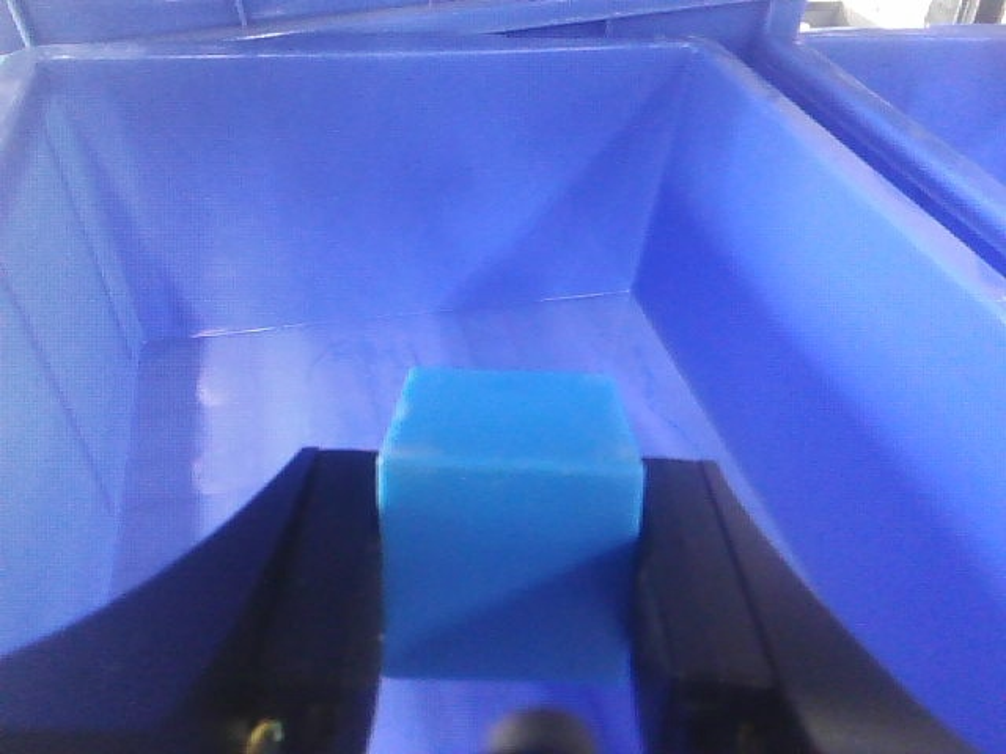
<question>How wide is the blue block, so I know how far to open the claw (inches)? Leave out the unit.</question>
<answer>1.3</answer>
<question>I'd like the distance from the camera to the blue block. [inches] Leave out the unit.</question>
<answer>3.8</answer>
<question>What's the camera depth reading for the blue bin at x=245, y=234 (inches)? Leave out the unit.</question>
<answer>16.6</answer>
